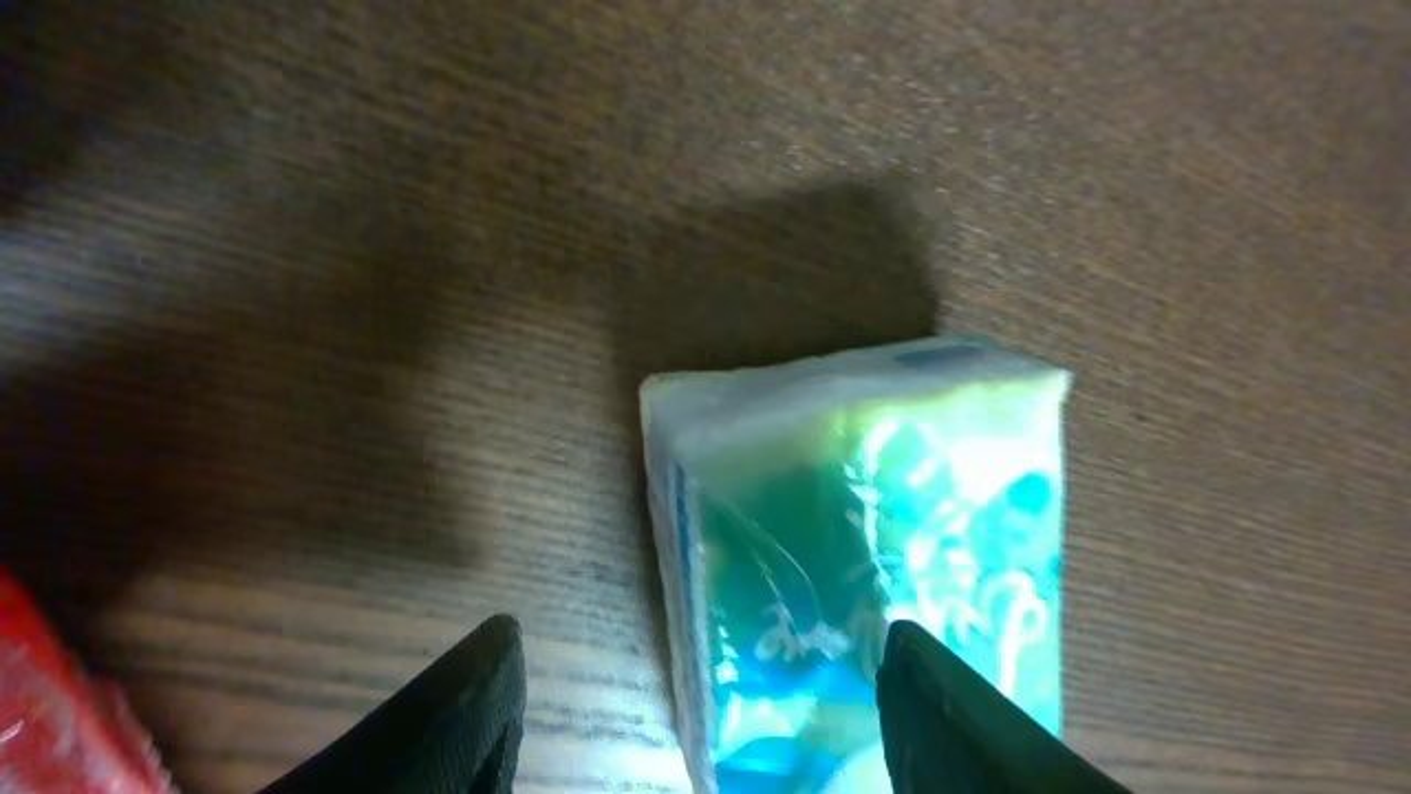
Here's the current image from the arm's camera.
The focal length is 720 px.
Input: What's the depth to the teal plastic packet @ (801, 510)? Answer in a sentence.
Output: The image puts the teal plastic packet @ (801, 510) at a depth of 0.084 m.
